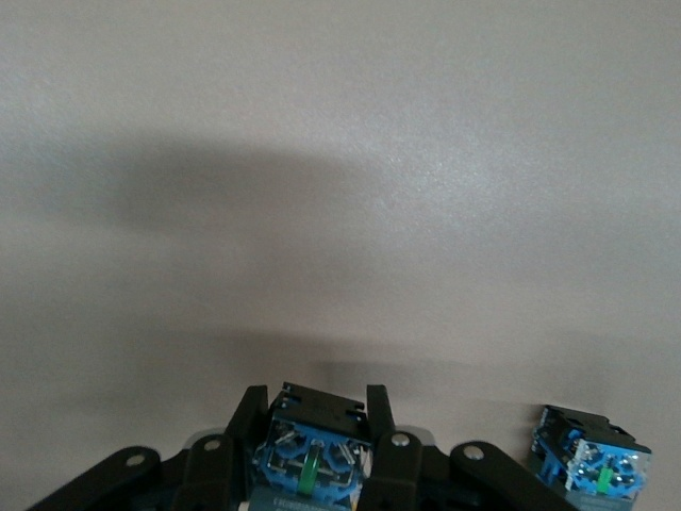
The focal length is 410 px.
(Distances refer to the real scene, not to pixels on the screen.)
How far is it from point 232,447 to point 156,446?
92 mm

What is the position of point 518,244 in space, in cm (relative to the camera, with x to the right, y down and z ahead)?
(7.6, -0.6, 17.7)

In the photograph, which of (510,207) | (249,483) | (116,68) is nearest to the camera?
(249,483)

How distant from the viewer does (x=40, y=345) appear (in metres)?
0.17

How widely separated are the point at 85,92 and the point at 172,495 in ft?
0.47

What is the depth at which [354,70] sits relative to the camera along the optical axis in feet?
0.52

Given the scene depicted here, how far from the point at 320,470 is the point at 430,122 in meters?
0.13

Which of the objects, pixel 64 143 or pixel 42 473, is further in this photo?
pixel 42 473

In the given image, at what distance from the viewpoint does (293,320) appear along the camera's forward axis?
0.578 ft

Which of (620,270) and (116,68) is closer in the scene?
(116,68)

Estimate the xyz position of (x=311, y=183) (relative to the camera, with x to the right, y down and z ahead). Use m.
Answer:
(-0.013, -0.030, 0.166)

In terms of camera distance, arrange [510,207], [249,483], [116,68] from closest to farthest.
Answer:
1. [249,483]
2. [116,68]
3. [510,207]

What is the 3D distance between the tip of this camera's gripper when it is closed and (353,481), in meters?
0.04

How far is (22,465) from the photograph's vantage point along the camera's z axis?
179 mm

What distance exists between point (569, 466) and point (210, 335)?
16.1 cm

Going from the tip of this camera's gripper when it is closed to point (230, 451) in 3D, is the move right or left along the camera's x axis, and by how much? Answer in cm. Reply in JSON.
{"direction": "left", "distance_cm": 2.0}

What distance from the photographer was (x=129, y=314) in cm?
17.0

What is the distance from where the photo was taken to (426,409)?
188mm

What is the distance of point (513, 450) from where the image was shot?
0.20 m

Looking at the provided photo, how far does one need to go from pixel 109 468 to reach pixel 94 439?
0.10m

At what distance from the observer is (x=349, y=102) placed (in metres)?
0.16

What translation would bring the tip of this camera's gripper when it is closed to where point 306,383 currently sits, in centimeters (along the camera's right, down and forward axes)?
(-0.5, -0.4, 1.9)

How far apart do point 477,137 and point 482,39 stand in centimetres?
3.7

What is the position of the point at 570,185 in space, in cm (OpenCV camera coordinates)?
(9.6, -3.0, 17.3)

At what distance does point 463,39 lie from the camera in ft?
0.52

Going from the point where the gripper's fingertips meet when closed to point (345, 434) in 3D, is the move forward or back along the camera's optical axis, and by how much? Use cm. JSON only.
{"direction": "back", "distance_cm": 3.1}
